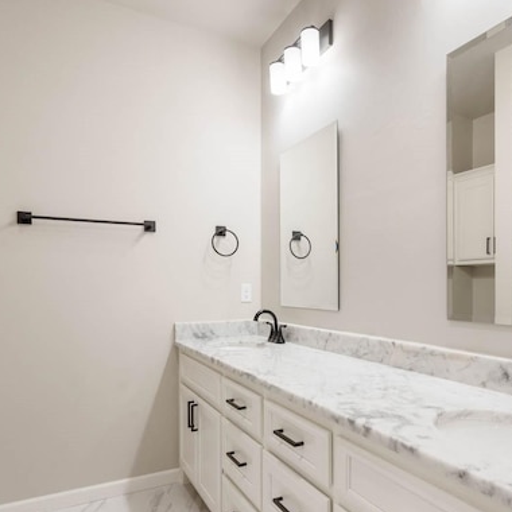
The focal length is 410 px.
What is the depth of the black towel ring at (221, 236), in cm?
250.6
